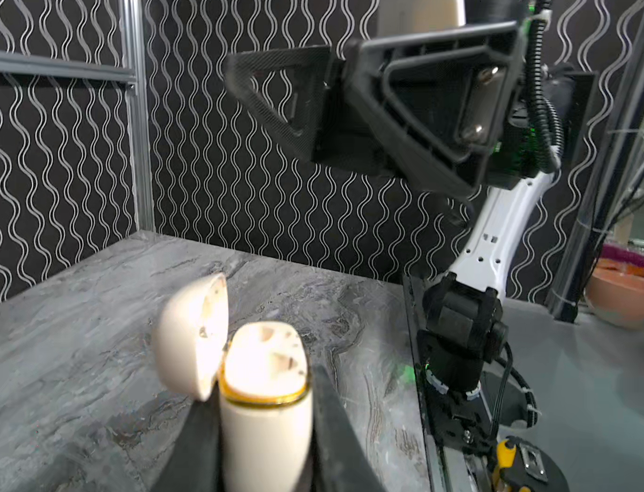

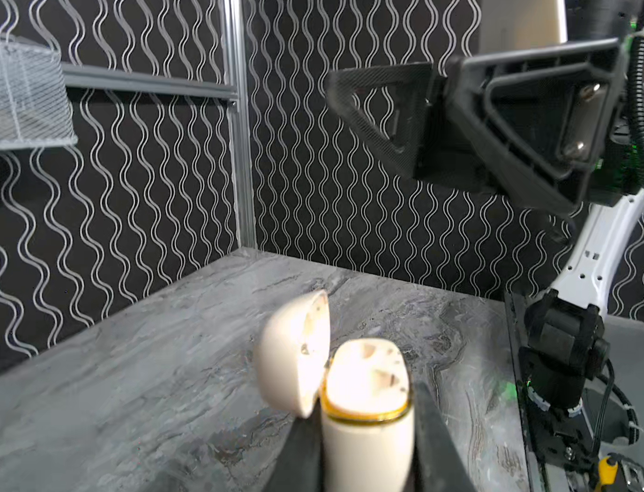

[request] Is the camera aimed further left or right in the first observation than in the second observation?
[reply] right
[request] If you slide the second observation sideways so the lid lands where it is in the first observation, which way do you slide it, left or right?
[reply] left
